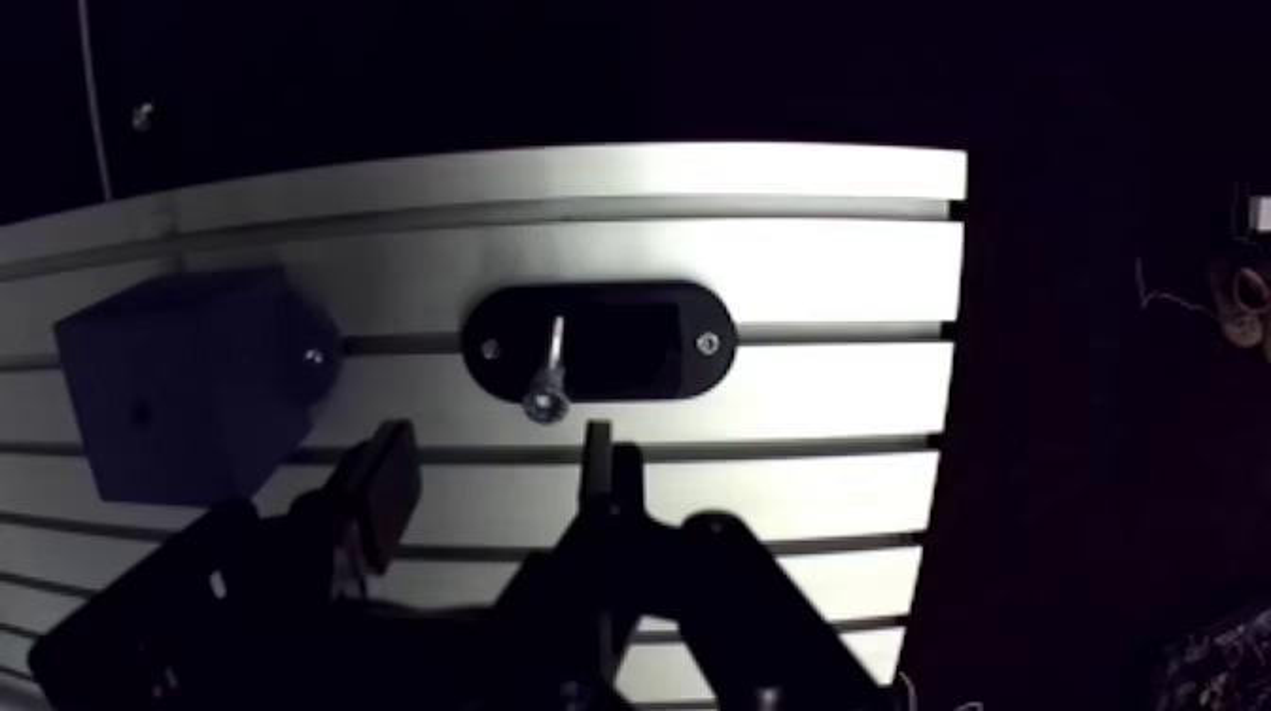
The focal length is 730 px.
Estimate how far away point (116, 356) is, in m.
0.21
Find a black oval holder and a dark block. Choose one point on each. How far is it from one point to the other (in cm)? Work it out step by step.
Black oval holder: at (651, 329), depth ≈ 26.1 cm
Dark block: at (201, 356), depth ≈ 21.2 cm
Difference across the image ≈ 15.1 cm
Depth difference = 26.1 − 21.2 = 4.9 cm
Total distance = √(difference across the image² + depth difference²) = √(15.1² + 4.9²) = 15.9 cm
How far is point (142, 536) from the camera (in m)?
0.32
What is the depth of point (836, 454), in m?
0.30
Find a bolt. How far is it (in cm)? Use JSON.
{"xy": [708, 341], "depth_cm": 26.8}
